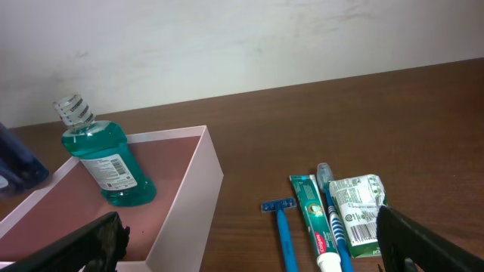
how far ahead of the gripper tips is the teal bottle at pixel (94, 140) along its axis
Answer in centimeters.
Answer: Around 19.0 cm to go.
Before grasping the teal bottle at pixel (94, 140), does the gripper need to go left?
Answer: yes
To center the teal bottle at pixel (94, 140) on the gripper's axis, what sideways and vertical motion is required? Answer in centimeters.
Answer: Shift 17.5 cm left and 5.6 cm down.
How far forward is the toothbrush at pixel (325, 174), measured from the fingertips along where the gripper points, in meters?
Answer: 0.188 m ahead.
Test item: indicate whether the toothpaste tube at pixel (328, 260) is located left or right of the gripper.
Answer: The answer is right.
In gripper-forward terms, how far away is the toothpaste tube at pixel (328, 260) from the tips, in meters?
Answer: It's 0.081 m.
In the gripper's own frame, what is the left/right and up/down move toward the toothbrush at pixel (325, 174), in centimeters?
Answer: You'd move 10.6 cm right and 10.1 cm down.
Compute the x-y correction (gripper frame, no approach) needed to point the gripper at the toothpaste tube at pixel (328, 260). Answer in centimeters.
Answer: It's 7.9 cm right and 12.2 cm down.
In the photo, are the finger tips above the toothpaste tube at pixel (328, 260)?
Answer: Yes.
